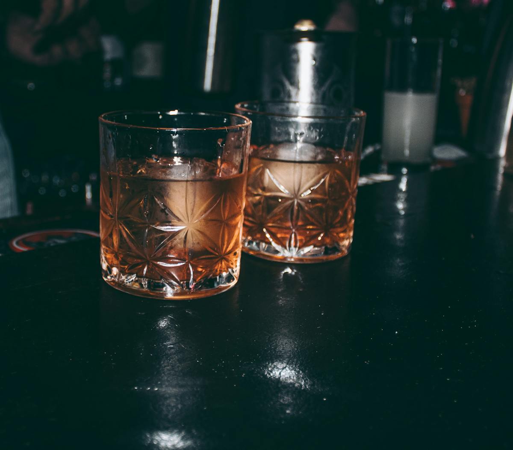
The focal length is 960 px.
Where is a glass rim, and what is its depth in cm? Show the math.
Position in the image: (174, 112)
Opposite edges: (98, 117), (251, 121)
Apparent span = √((251 − 98)² + (121 − 117)²) = 153 px
Actual span ≈ 8.3 cm
Depth = focal length × actual span / apparent span = 960 × 8.3 / 153 = 52.1 cm
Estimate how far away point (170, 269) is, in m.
0.505
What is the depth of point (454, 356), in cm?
46.2
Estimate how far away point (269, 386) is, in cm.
43.5
